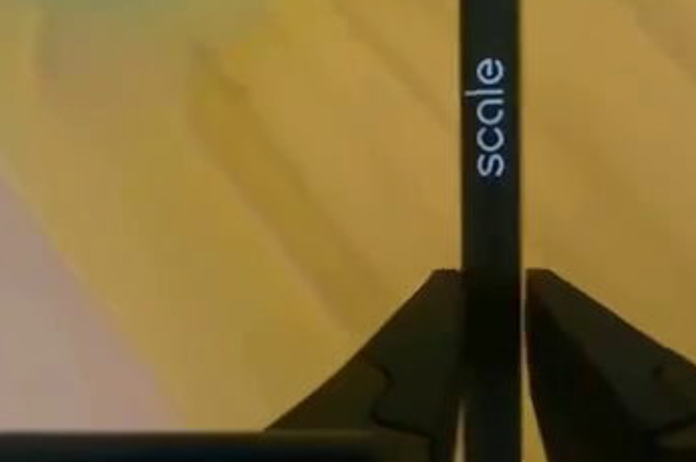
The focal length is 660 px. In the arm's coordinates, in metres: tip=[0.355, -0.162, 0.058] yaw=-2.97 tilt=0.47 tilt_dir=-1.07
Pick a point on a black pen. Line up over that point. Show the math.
Black pen: at (491, 141)
Going straight down, the gripper lands at: (502, 291)
Error right in the image: about -0.001 m
Error up in the image: about 0.025 m
Image right, in the arm's axes = (cos(yaw), sin(yaw)) = (cos(-2.97), sin(-2.97)) = (-0.985, -0.171)
Image up, in the arm's axes = (-sin(yaw), cos(yaw)) = (0.171, -0.985)
Move = error right * image right + error up * image up = -0.001 * (-0.985, -0.171) + 0.025 * (0.171, -0.985) = (0.005, -0.024) m
Goal = tip + move = (0.355, -0.162) + (0.005, -0.024) = (0.360, -0.186) m
Distance to move = sqrt(0.005^2 + (-0.024)^2) = 0.025 m
Lined up already (within 0.02 m)? 0.025 >= 0.02, so no
